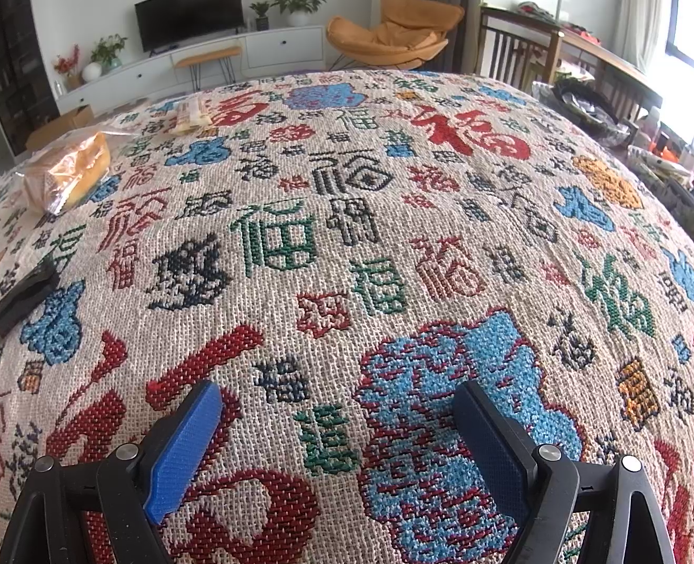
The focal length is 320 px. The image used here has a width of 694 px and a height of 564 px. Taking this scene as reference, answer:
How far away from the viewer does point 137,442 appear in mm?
96

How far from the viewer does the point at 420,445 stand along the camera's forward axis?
4.00 inches

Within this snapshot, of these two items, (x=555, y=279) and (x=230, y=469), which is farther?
(x=555, y=279)

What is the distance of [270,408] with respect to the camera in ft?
0.362

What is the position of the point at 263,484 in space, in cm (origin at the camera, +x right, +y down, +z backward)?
(-2.7, 6.8, -9.1)

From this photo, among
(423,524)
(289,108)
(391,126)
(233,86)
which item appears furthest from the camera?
(233,86)

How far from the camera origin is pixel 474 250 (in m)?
0.163

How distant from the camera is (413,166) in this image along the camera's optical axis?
0.216 metres

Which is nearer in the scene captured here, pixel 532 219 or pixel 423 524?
pixel 423 524

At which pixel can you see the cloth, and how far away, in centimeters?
(348, 201), 17.8 centimeters

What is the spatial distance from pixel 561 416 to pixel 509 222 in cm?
11.6

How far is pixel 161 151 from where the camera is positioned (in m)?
0.248

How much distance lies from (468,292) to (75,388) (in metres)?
0.191

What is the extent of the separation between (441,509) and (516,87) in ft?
6.885

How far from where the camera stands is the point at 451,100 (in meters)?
0.333

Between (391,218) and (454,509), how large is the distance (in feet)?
0.458

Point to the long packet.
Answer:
(16,301)

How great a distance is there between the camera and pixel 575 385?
112 millimetres

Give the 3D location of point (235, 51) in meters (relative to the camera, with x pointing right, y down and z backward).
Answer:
(-0.764, -1.659, -1.797)

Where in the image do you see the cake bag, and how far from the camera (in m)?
(66,172), 0.173 m
